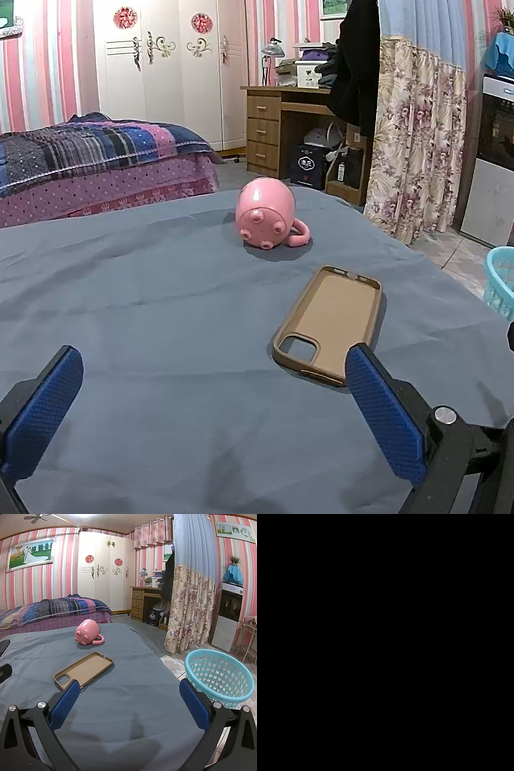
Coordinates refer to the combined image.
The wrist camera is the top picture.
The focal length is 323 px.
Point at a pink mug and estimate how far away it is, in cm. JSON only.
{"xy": [266, 216], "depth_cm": 37.8}
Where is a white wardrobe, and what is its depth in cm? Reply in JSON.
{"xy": [159, 47], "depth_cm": 232.1}
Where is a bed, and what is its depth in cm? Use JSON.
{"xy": [3, 177], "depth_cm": 95.8}
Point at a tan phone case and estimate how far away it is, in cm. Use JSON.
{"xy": [328, 322], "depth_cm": 27.7}
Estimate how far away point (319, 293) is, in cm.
31.5
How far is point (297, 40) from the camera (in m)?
2.35
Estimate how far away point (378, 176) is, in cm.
112.4
